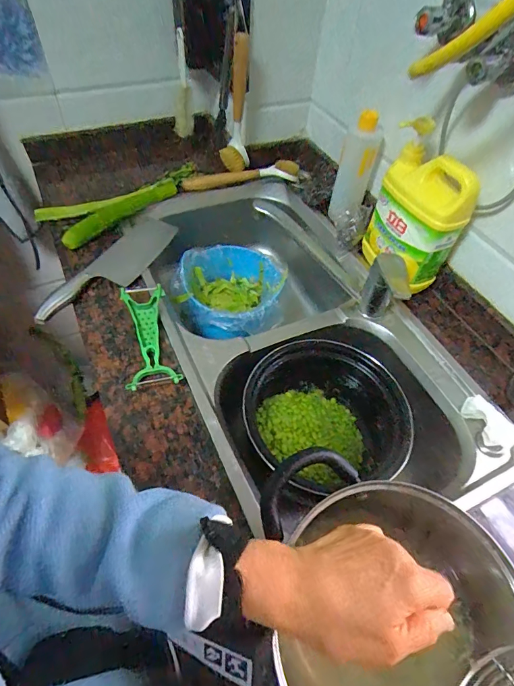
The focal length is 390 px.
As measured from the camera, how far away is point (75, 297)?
0.629 meters

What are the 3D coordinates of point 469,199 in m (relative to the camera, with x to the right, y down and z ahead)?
(0.297, -0.201, 0.544)

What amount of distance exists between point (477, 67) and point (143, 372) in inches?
22.12

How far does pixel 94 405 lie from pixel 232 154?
0.928m

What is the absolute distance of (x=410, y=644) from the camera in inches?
9.00

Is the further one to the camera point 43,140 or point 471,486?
point 43,140

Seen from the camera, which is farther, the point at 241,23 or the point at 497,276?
the point at 241,23

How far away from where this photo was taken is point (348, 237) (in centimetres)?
72.3

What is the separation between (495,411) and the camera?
55.5 centimetres

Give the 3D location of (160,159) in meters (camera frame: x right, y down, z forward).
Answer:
(-0.249, -0.476, 1.005)

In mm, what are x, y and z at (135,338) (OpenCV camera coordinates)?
(-186, -6, 594)

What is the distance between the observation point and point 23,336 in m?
1.208

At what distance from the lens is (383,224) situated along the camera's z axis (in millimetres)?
654

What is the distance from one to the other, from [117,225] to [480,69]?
63.3 centimetres

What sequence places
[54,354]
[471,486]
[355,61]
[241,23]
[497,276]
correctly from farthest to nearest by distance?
[54,354], [355,61], [241,23], [497,276], [471,486]

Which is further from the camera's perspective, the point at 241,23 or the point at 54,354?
the point at 54,354

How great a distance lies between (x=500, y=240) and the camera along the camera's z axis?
582mm

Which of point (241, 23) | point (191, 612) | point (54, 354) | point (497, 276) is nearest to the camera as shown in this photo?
point (191, 612)

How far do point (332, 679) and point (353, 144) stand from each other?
0.754m

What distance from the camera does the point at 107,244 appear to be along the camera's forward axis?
0.731 m

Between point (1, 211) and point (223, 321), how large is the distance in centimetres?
65.0

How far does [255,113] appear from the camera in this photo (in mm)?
827

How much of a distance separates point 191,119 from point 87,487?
2.997ft
